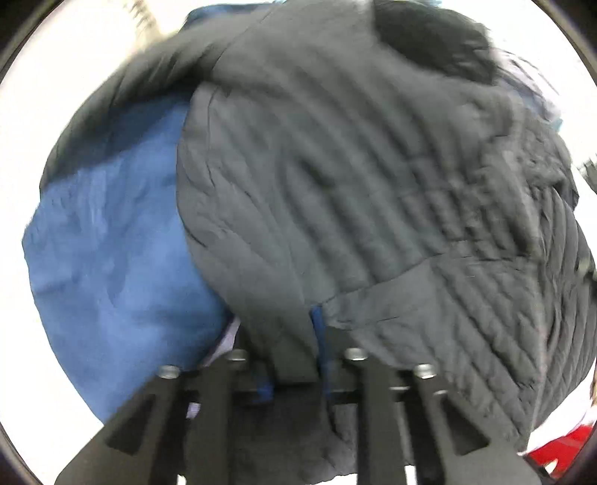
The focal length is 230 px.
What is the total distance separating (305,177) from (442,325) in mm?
171

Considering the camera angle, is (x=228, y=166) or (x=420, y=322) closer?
(x=228, y=166)

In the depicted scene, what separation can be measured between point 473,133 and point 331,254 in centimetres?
15.3

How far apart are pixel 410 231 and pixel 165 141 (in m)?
0.214

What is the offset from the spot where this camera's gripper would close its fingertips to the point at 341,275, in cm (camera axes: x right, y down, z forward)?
(3.1, -1.8, 2.9)

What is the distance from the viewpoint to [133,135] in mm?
154

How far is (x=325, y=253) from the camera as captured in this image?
0.154 meters

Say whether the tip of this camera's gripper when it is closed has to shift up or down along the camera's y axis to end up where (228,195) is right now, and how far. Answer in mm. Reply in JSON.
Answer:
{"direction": "up", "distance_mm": 66}

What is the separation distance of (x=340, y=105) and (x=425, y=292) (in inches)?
6.22

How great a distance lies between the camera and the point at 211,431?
4.3 centimetres

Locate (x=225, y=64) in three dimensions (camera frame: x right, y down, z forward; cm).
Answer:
(-4.9, -12.7, 11.1)

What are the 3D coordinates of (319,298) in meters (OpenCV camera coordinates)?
(0.015, 0.033, 0.157)

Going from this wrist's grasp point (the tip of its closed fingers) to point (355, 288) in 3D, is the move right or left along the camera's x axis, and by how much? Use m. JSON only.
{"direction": "right", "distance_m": 0.043}

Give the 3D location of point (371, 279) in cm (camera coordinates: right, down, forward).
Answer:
(5.5, 2.1, 16.4)

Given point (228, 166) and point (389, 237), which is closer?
point (228, 166)

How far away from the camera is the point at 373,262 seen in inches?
6.25

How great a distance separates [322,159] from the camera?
134 millimetres

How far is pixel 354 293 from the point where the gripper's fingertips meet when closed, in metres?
0.056

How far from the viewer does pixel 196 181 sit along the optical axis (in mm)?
122

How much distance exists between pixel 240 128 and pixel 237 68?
0.153 ft

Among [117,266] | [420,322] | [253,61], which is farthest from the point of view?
[420,322]

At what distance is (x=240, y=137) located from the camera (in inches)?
4.90

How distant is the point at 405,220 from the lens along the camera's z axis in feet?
0.518

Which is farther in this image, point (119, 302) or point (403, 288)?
point (403, 288)

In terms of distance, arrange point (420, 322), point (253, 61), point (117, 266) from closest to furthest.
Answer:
point (253, 61) → point (117, 266) → point (420, 322)

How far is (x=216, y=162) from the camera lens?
121 mm

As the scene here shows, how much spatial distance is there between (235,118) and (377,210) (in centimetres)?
11.1
